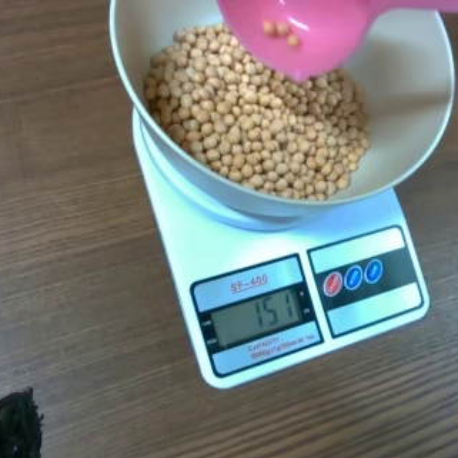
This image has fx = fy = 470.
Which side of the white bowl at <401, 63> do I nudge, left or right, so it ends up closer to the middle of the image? Right.
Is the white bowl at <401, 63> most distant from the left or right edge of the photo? Left.
